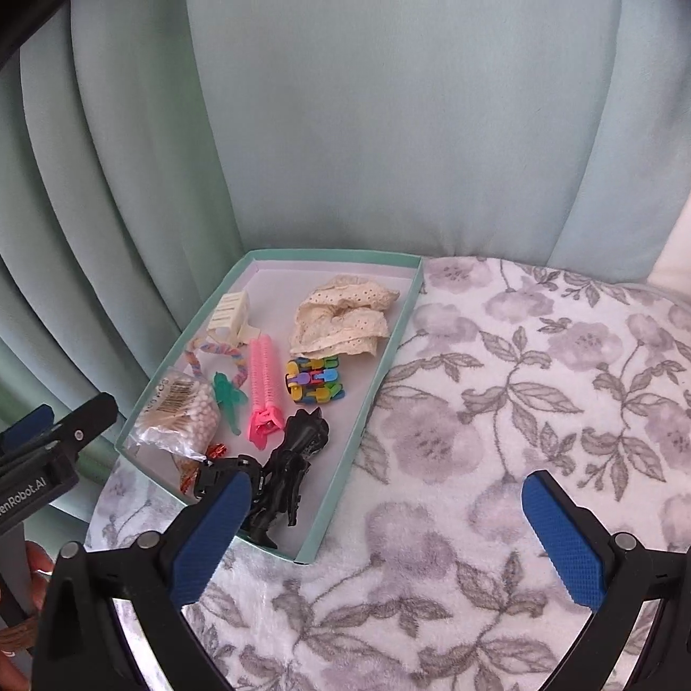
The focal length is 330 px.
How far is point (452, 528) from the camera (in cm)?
19.9
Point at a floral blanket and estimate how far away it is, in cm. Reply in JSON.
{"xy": [563, 399], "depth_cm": 23.8}
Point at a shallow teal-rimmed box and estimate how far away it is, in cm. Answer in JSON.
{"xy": [405, 318], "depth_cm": 29.3}
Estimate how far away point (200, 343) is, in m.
0.265
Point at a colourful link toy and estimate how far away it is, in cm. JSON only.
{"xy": [314, 380], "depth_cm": 24.5}
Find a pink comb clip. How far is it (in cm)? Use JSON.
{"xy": [264, 387], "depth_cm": 26.0}
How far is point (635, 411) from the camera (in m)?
0.218
